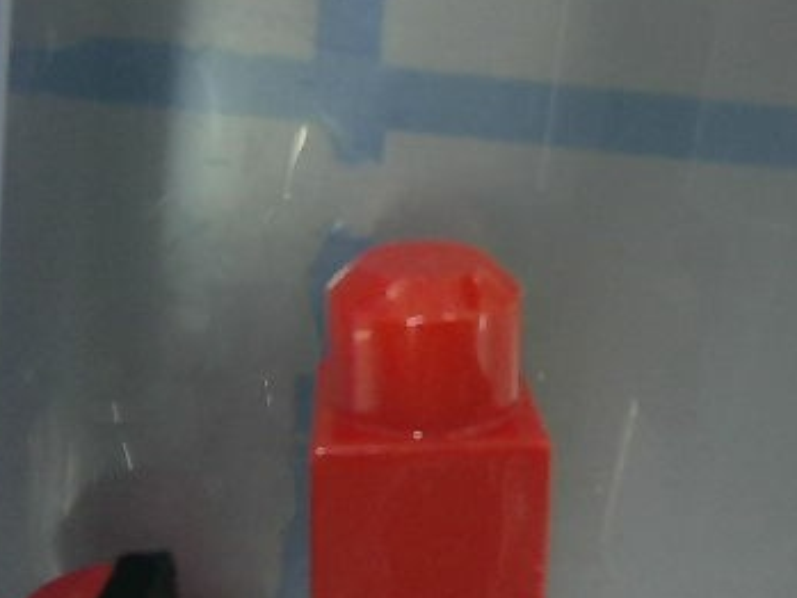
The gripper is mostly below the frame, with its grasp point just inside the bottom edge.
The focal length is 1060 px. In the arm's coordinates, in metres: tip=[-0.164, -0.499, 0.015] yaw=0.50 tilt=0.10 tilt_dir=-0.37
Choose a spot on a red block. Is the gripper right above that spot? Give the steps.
Red block: at (428, 555)
Going straight down, the gripper lands at: (492, 570)
Error right in the picture ~ -0.011 m
Error up in the picture ~ 0.016 m
Picture right, in the arm's axes = (cos(yaw), sin(yaw)) = (cos(0.50), sin(0.50)) = (0.878, 0.479)
Picture up, in the arm's axes = (-sin(yaw), cos(yaw)) = (-0.479, 0.878)
Move = error right * picture right + error up * picture up = -0.011 * (0.878, 0.479) + 0.016 * (-0.479, 0.878) = (-0.017, 0.009) m
Goal = tip + move = (-0.164, -0.499) + (-0.017, 0.009) = (-0.181, -0.490) m
Length of the move = sqrt((-0.017)**2 + 0.009**2) = 0.019 m
Lined up (within 0.02 m)? 0.019 < 0.02, so yes
